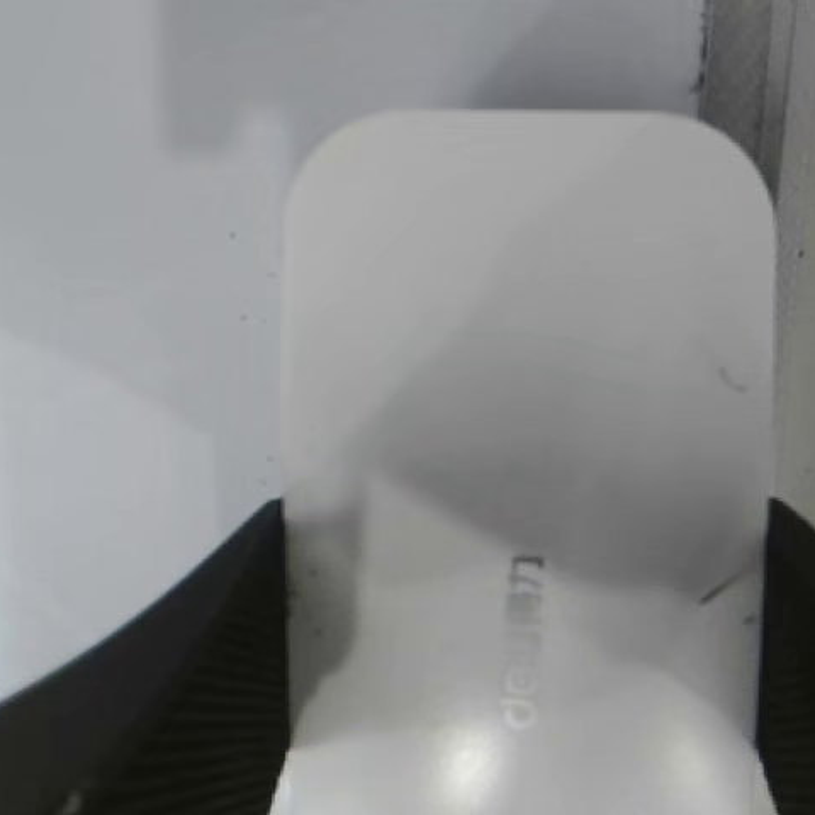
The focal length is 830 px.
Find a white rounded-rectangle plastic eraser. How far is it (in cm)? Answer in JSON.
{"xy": [525, 391], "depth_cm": 10.3}
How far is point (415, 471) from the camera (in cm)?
10.3
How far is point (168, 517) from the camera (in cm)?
14.6
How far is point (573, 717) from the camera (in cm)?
10.5
